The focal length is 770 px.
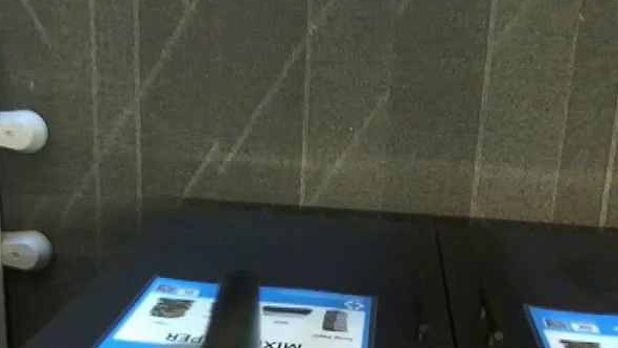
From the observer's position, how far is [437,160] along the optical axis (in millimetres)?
1345

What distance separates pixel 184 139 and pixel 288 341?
655mm

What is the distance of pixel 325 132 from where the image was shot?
4.475ft

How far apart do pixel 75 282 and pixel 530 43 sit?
975 mm

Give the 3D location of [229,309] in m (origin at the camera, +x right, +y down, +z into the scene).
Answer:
(-0.014, 0.025, 0.138)

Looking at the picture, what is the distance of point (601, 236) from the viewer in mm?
1243

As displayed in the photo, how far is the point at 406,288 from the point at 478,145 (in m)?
0.424

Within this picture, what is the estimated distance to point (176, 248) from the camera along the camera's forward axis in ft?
3.679

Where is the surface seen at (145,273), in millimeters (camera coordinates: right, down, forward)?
(-217, 133, 1024)

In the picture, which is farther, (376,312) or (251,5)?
(251,5)

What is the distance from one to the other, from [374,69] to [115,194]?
547mm

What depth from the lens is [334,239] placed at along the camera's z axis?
3.895ft

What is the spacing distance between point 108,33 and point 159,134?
0.651 ft

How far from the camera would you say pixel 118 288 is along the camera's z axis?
0.964 m

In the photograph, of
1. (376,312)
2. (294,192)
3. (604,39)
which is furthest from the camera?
(294,192)

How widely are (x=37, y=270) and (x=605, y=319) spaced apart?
3.549 ft

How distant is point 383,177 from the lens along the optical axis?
1.369 metres

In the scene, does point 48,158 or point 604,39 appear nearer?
point 604,39

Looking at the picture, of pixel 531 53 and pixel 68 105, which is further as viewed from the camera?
pixel 68 105

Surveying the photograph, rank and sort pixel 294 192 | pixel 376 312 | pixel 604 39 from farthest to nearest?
pixel 294 192 → pixel 604 39 → pixel 376 312

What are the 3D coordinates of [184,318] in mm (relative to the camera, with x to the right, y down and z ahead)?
(-144, 167, 885)

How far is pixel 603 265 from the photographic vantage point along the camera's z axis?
110.7 centimetres

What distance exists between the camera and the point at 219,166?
141.2 centimetres
